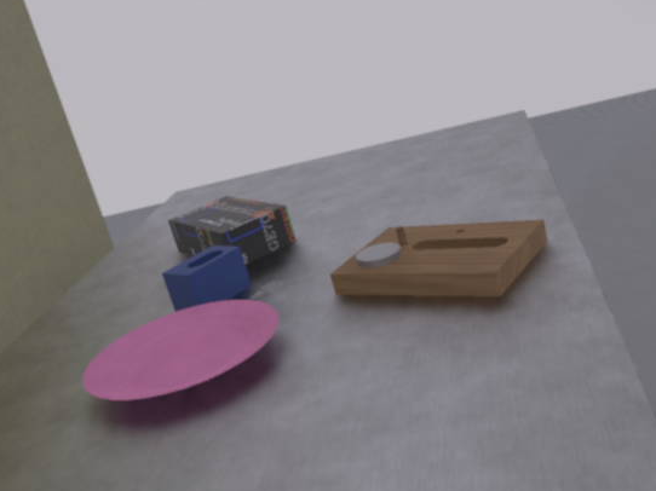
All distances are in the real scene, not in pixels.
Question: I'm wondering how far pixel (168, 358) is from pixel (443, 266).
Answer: Around 12 inches

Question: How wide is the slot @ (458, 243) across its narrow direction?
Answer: Around 1 inch

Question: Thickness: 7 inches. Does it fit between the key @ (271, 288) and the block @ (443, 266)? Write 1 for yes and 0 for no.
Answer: 0

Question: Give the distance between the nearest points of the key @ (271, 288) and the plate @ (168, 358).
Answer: Around 2 inches

